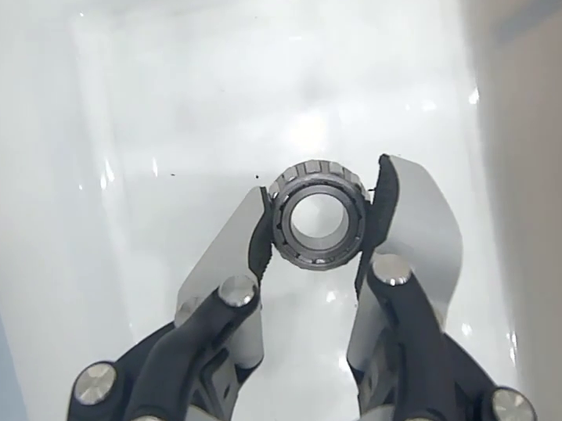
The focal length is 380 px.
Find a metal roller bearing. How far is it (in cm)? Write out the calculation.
Location: (304, 179)
Endpoints: (317, 160), (317, 269)
Size in pixels = 269 - 160 = 109 px
True size: about 3.6 cm
Distance = focal length * true size / size in pixels = 380 * 3.6 / 109 = 12.6 cm
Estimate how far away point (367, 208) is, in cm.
12.0
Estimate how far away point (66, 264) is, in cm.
15.9
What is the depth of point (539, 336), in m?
0.157
